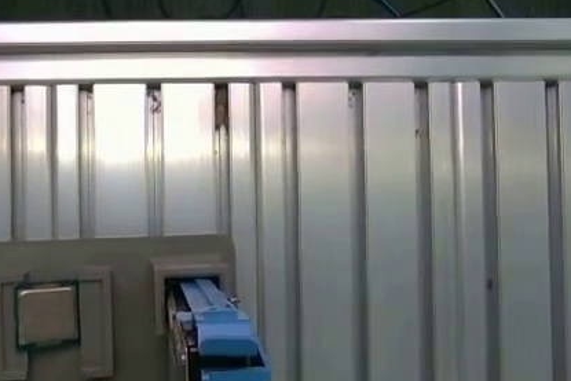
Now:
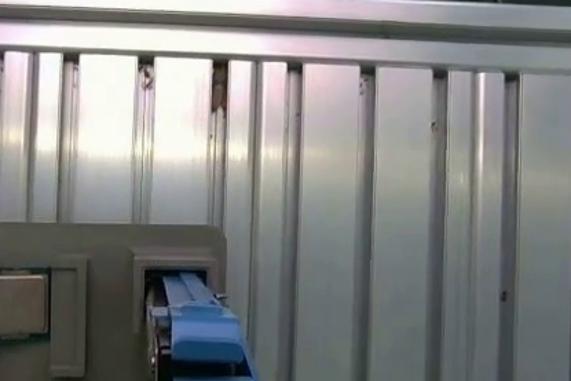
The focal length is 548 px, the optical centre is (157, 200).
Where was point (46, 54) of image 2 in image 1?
[62, 86]
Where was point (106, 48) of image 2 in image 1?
[116, 78]
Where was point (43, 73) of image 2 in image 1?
[60, 103]
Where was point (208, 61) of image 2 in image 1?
[210, 85]
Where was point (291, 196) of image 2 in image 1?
[291, 203]
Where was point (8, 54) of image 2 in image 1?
[28, 87]
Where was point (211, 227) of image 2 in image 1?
[220, 236]
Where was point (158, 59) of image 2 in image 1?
[164, 85]
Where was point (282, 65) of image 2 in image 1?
[277, 85]
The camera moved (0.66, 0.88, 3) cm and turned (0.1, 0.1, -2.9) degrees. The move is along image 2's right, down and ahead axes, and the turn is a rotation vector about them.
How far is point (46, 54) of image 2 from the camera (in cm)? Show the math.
In image 1: (62, 86)
Lens distortion: small
Corrected for the turn = (62, 86) rotated by (-0.1, -0.1, 2.9) degrees = (67, 82)
Parallax in y = 82 − 54 = 28 px
Pixels from centre = 82 − 200 = -118 px
Depth = (focal length × move down − pixels from centre × move ahead) ÷ parallax = (548 × 0.88 − (-118) × 3) ÷ 28 = (482.24 − (-354)) ÷ 28 = 836.24 ÷ 28 = 29.9 cm
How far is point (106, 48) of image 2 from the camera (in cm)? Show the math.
In image 1: (116, 78)
Lens distortion: small
Corrected for the turn = (116, 78) rotated by (-0.1, -0.1, 2.9) degrees = (121, 77)
Parallax in y = 77 − 48 = 29 px
Pixels from centre = 77 − 200 = -123 px
Depth = (focal length × move down − pixels from centre × move ahead) ÷ parallax = (548 × 0.88 − (-123) × 3) ÷ 29 = (482.24 − (-369)) ÷ 29 = 851.24 ÷ 29 = 29.4 cm
